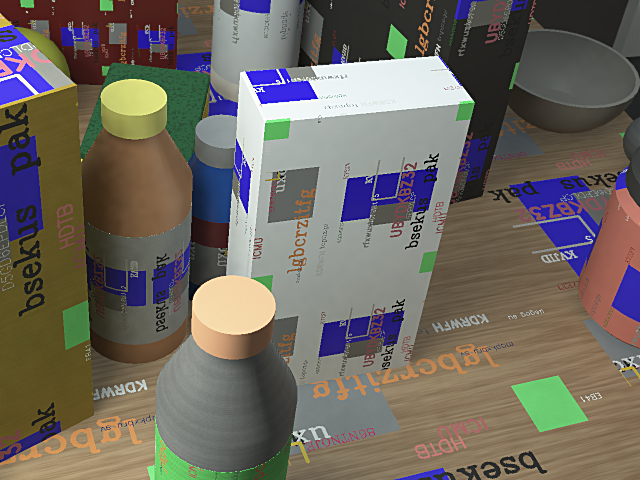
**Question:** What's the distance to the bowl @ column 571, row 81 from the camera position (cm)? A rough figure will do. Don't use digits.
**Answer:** Seventy-nine centimetres.

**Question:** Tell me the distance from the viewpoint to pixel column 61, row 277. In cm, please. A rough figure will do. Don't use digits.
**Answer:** Forty-four centimetres.

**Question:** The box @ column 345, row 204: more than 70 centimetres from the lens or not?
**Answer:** No.

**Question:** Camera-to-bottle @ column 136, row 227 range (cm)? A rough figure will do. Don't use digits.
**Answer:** Forty-eight centimetres.

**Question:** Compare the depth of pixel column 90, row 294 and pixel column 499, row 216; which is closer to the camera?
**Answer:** Pixel column 90, row 294.

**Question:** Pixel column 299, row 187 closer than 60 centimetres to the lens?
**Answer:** Yes.

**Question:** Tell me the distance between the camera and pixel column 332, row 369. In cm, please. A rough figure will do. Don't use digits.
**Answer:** Fifty-four centimetres.

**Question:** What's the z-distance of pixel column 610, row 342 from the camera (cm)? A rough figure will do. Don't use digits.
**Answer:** Sixty centimetres.

